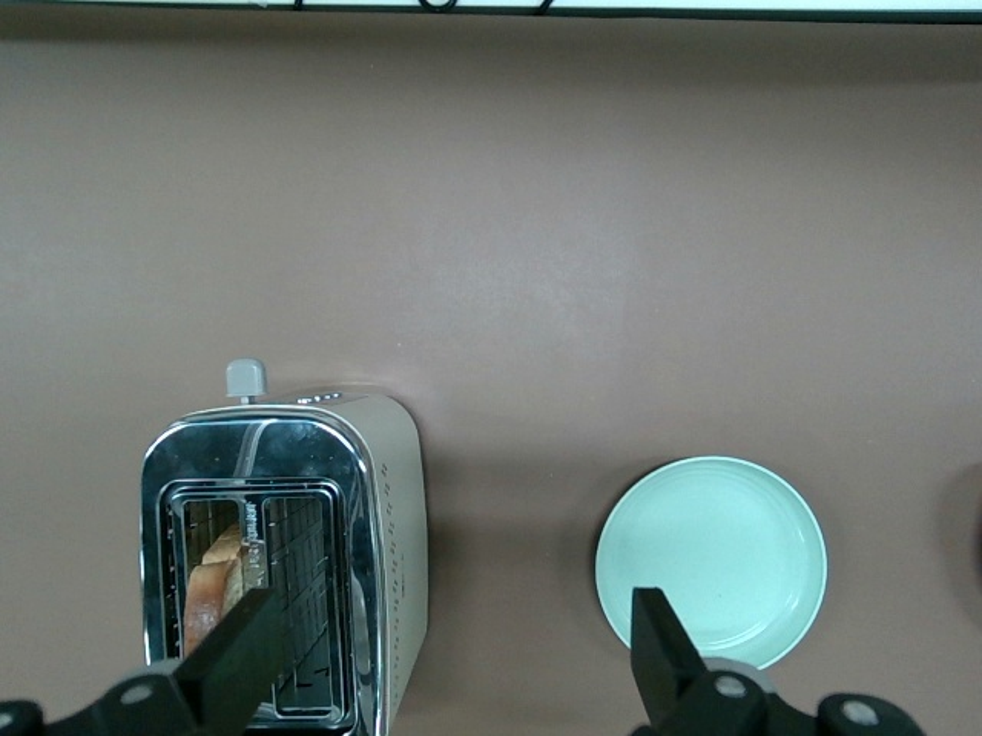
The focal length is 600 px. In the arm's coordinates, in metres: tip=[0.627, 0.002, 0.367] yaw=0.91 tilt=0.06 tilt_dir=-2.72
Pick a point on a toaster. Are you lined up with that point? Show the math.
Toaster: pixel (312, 474)
Where the gripper would land: (509, 419)
Offset right in the picture ≈ -0.114 m
Offset up in the picture ≈ -0.008 m
Picture right, in the arm's axes = (cos(yaw), sin(yaw)) = (cos(0.91), sin(0.91)) = (0.614, 0.790)
Picture up, in the arm's axes = (-sin(yaw), cos(yaw)) = (-0.790, 0.614)
Move = offset right × picture right + offset up × picture up = -0.114 × (0.614, 0.790) + (-0.008) × (-0.790, 0.614) = (-0.064, -0.095) m
Goal = tip + move = (0.627, 0.002) + (-0.064, -0.095) = (0.563, -0.093) m
Distance to move = √((-0.064)² + (-0.095)²) = 0.115 m
Lined up (within 0.02 m)? 0.115 ≥ 0.02, so no
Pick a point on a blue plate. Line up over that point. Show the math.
Blue plate: pixel (711, 529)
Where the gripper would land: (509, 419)
Offset right in the picture ≈ 0.179 m
Offset up in the picture ≈ -0.102 m
Picture right, in the arm's axes = (cos(yaw), sin(yaw)) = (cos(0.91), sin(0.91)) = (0.614, 0.790)
Picture up, in the arm's axes = (-sin(yaw), cos(yaw)) = (-0.790, 0.614)
Move = offset right × picture right + offset up × picture up = 0.179 × (0.614, 0.790) + (-0.102) × (-0.790, 0.614) = (0.190, 0.079) m
Goal = tip + move = (0.627, 0.002) + (0.190, 0.079) = (0.817, 0.081) m
Distance to move = √(0.190² + 0.079²) = 0.206 m
Lined up before moving (within 0.02 m)? 0.206 ≥ 0.02, so no
